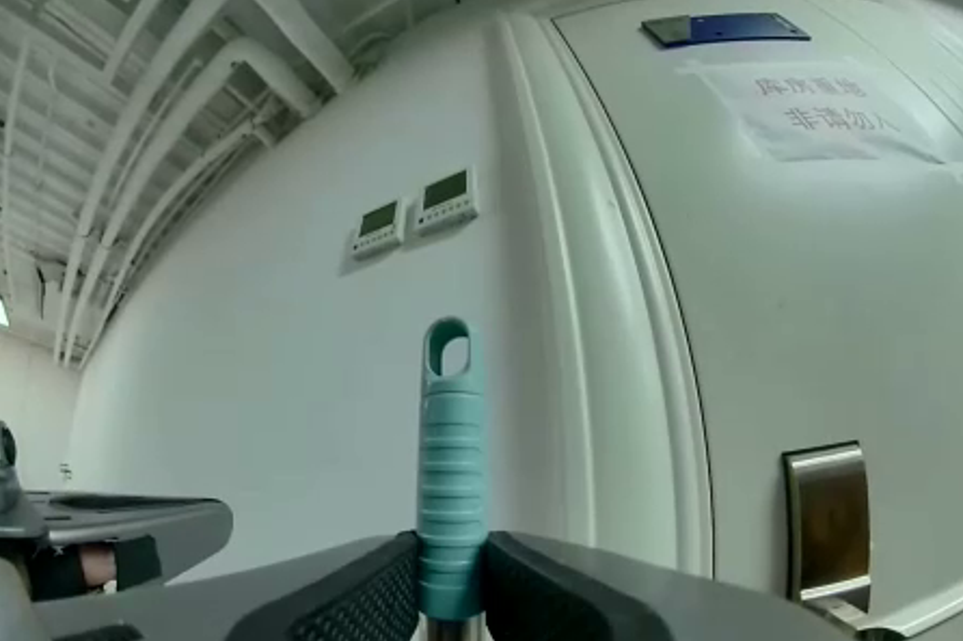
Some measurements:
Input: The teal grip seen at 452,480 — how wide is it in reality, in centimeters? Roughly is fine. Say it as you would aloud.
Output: two centimetres
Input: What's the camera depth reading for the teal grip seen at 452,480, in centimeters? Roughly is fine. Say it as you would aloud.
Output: ten centimetres
